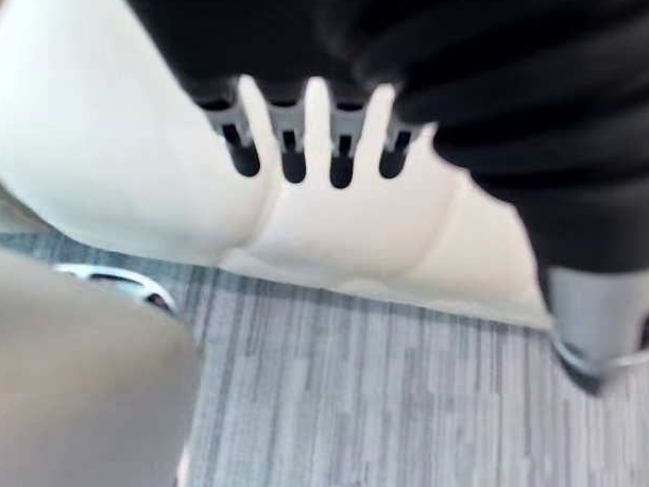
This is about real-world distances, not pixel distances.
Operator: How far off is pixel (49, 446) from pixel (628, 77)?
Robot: 175 millimeters
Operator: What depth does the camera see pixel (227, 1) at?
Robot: 77 millimeters
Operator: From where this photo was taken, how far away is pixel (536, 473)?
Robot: 907 millimeters
